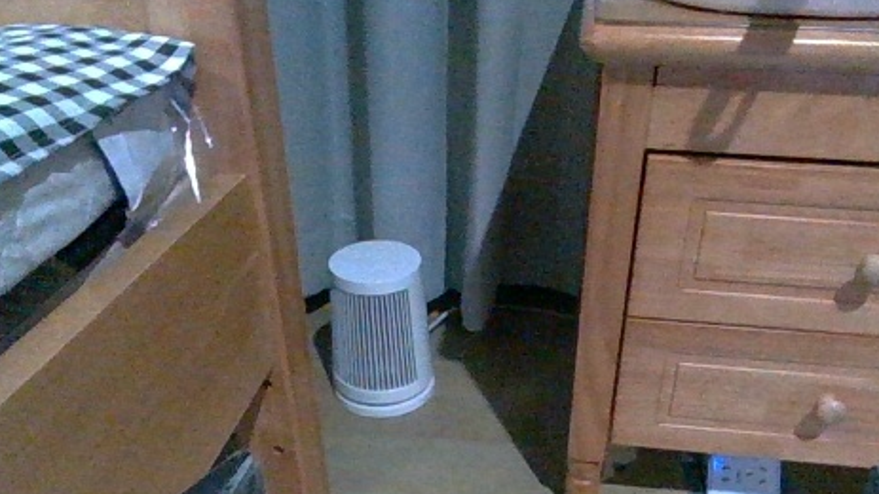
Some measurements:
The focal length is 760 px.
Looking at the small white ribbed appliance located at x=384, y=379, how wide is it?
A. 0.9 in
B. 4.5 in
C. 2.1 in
B. 4.5 in
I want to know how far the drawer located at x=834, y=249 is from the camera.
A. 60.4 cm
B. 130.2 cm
A. 60.4 cm
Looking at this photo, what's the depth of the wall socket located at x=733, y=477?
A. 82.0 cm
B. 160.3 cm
A. 82.0 cm
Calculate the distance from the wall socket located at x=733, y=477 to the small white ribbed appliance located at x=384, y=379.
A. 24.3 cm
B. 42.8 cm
B. 42.8 cm
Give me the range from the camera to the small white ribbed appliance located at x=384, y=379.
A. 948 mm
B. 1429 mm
A. 948 mm
